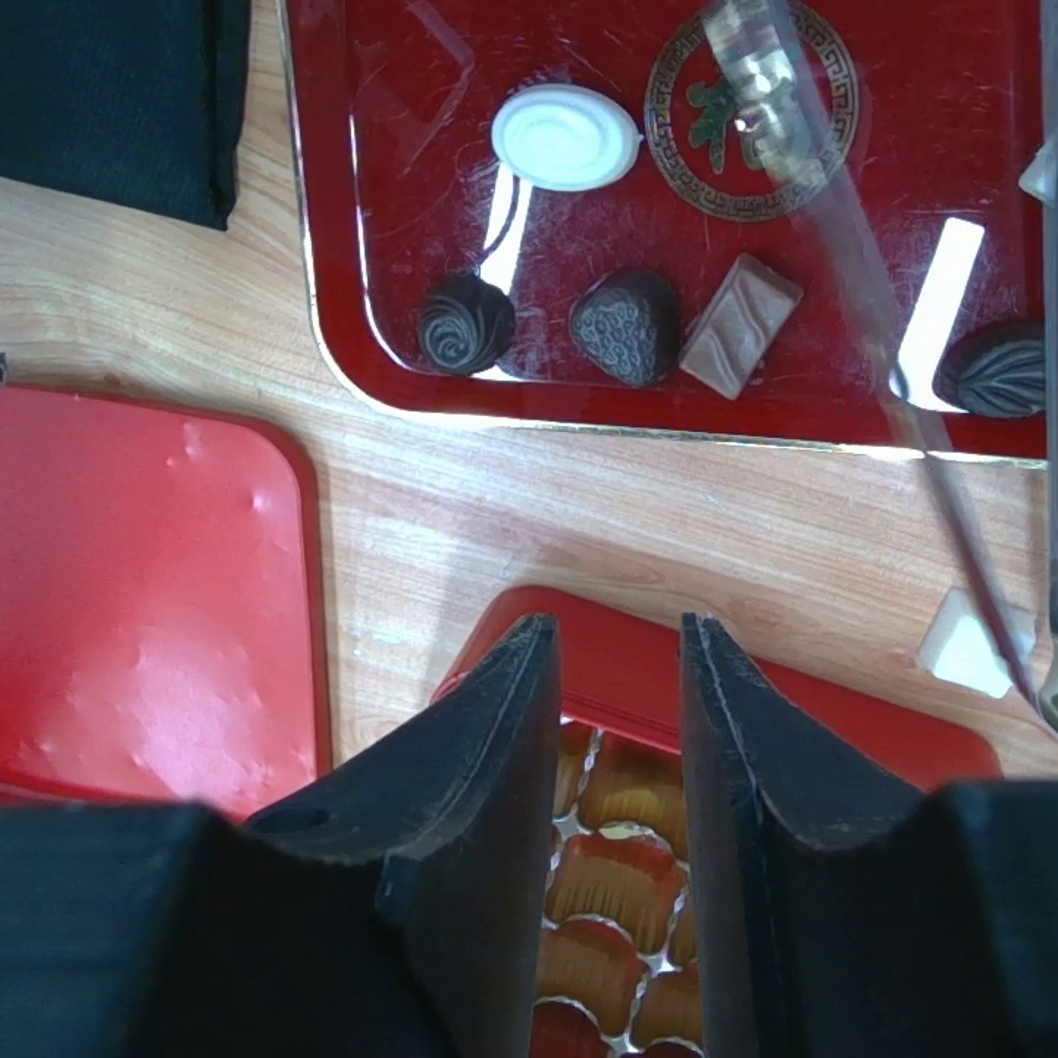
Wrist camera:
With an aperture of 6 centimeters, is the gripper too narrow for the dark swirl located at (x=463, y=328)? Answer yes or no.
no
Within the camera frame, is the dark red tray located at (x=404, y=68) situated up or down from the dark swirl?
up
